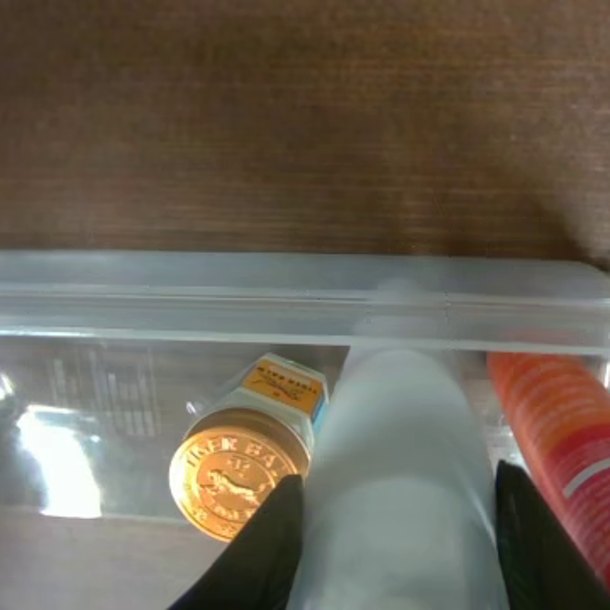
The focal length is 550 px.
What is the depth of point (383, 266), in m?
0.188
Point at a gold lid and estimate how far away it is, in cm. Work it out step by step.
Pixel: (239, 451)
Opposite edges: (181, 509), (281, 422)
Apparent size = √((281 − 181)² + (509 − 422)²) = 133 px
Actual size ≈ 3.9 cm
Depth = focal length × actual size ÷ apparent size = 550 × 3.9 ÷ 133 = 16.1 cm
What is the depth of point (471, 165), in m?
0.180
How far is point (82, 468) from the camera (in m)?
0.225
